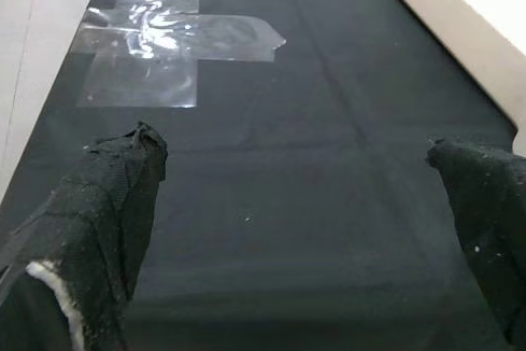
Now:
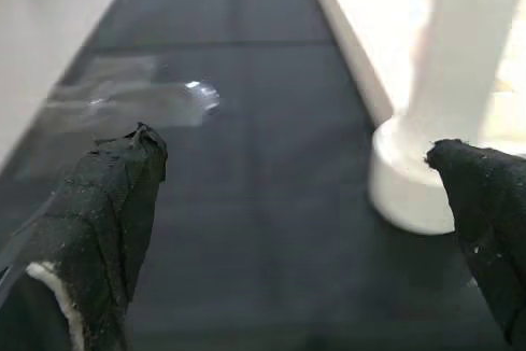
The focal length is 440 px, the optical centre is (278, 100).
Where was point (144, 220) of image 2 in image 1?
on the gripper
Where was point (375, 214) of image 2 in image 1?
hidden
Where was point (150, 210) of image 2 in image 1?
on the gripper
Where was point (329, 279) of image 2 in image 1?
hidden
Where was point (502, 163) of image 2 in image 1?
on the gripper
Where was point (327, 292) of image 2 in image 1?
hidden
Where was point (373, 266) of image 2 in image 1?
out of view
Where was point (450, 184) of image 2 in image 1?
on the gripper
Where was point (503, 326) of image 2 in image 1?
on the gripper
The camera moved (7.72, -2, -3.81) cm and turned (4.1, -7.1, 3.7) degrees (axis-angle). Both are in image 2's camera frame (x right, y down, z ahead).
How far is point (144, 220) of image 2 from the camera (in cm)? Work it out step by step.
In image 1: it moves with the camera, so can't triangulate
Estimated depth ~ 8.6 cm
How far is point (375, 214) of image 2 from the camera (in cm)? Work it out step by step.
In image 1: hidden, so can't triangulate
Estimated depth ~ 21.8 cm
